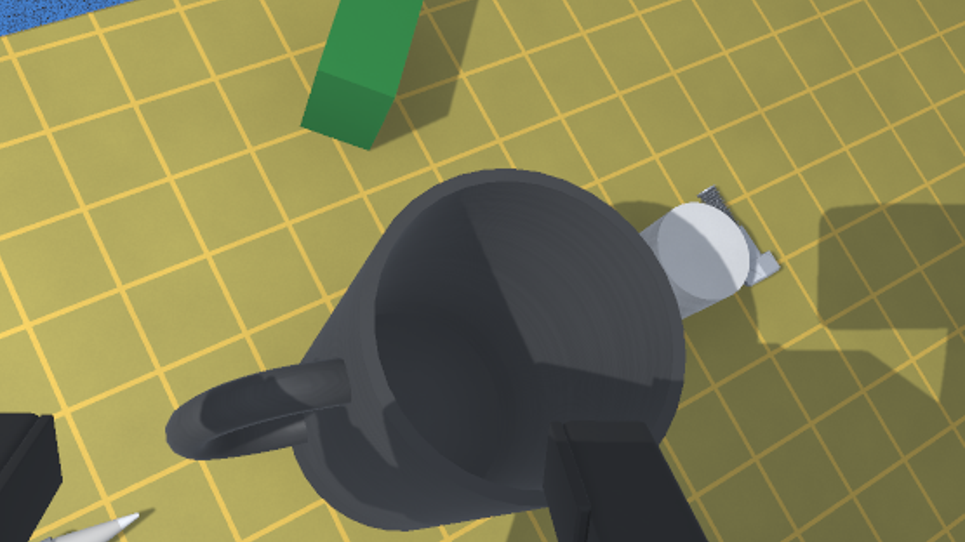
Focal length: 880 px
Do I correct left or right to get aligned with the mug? Right
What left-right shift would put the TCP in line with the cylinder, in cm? 11.4 centimeters right
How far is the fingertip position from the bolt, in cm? Around 23.6 centimeters
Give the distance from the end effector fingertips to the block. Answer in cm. Around 17.6 centimeters
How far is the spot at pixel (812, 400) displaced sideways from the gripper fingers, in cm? 16.5 centimeters right
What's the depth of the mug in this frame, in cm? Around 28.3 centimeters
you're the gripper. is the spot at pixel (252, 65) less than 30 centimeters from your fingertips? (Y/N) Y
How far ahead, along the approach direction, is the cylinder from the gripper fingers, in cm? Around 16.1 centimeters
